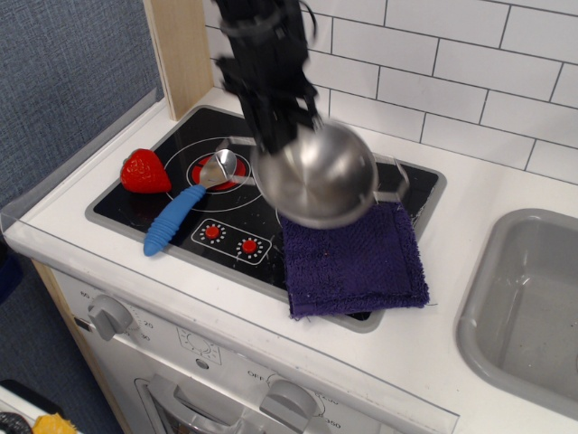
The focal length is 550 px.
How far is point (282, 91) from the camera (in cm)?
37.9
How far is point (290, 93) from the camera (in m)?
0.38
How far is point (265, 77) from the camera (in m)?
0.38
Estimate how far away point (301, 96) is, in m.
0.37
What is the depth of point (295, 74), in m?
0.39
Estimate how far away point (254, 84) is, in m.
0.39
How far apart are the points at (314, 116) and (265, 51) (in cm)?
5.5
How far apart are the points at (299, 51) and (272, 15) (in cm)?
4.0
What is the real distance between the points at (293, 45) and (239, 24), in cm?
4.5
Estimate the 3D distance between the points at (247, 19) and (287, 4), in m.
0.04
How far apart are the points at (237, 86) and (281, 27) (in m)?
0.07
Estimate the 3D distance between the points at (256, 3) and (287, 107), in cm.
7.7
